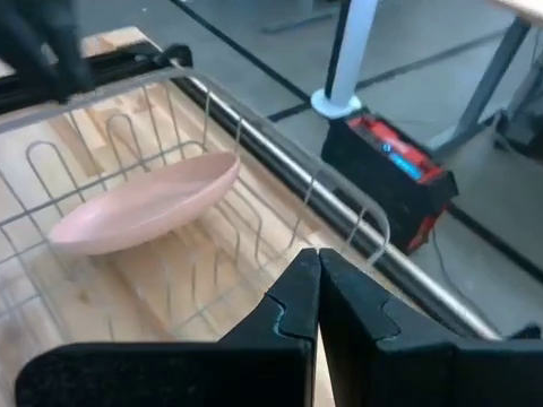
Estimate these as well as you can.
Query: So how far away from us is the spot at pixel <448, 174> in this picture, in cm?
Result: 121.0 centimetres.
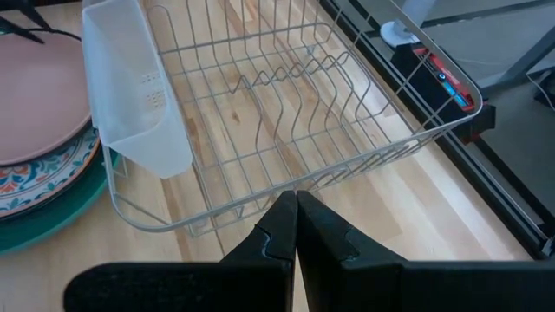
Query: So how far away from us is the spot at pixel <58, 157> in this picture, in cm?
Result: 33.8 centimetres.
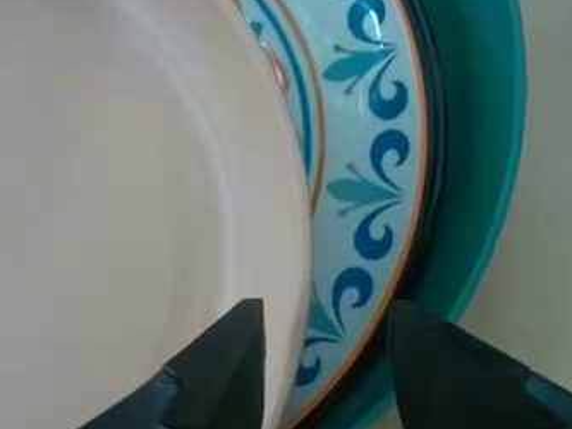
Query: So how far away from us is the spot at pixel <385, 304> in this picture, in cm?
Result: 14.8 centimetres.
